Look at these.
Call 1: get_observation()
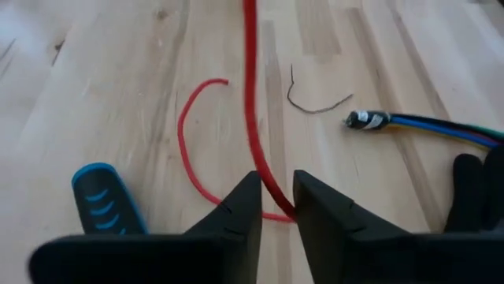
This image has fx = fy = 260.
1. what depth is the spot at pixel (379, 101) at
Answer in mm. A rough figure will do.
Roughly 251 millimeters from the viewpoint.
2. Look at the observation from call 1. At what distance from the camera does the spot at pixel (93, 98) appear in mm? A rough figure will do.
Roughly 242 millimeters.
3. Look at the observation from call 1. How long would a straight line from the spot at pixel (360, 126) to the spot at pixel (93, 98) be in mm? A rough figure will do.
Straight line: 249 millimeters.
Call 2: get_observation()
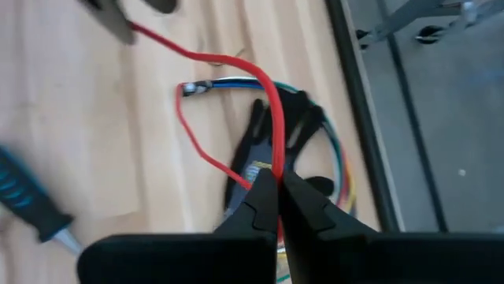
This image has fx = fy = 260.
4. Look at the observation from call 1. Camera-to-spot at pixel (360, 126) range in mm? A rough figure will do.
Close to 220 millimeters.
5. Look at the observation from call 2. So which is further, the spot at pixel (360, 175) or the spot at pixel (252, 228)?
The spot at pixel (360, 175) is further.
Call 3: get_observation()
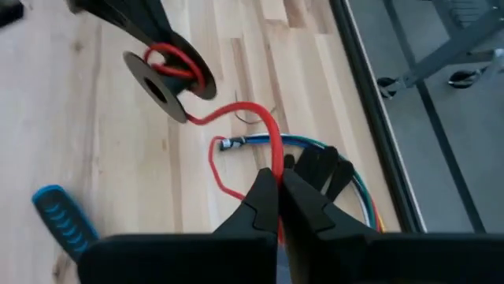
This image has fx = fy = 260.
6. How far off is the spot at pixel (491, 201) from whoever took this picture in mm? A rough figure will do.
1416 millimeters or so.
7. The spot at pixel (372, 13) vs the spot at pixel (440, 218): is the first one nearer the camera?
no
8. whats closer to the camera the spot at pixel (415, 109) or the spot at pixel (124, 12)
Pretty sure it's the spot at pixel (124, 12).
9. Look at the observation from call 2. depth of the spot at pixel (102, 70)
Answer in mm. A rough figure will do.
300 millimeters from the camera.
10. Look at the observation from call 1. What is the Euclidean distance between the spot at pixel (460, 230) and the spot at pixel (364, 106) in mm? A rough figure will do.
Close to 124 millimeters.
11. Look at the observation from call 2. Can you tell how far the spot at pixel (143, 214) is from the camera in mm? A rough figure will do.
The spot at pixel (143, 214) sits about 288 millimeters away.
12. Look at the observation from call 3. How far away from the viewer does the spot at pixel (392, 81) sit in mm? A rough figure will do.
Estimated at 1384 millimeters.
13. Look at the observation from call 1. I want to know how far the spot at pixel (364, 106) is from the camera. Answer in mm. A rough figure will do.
The depth is 247 millimeters.
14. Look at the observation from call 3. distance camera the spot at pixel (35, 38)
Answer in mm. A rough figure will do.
The depth is 358 millimeters.
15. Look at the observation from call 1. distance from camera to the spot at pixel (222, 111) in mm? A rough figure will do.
Depth: 239 millimeters.
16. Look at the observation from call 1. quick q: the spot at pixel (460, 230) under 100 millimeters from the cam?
no
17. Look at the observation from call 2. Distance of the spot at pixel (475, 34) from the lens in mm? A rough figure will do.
1873 millimeters or so.
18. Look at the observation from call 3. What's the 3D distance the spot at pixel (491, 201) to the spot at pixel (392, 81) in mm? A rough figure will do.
Best guess: 879 millimeters.
